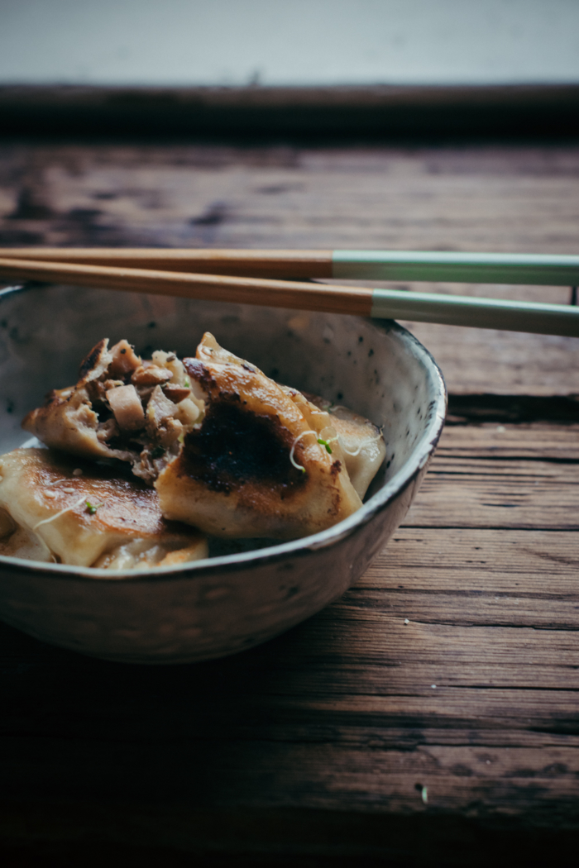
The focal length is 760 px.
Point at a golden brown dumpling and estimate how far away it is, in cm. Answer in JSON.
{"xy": [255, 457], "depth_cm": 21.1}
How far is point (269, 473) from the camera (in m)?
0.21
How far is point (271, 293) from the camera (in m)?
0.26
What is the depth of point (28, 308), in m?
0.28
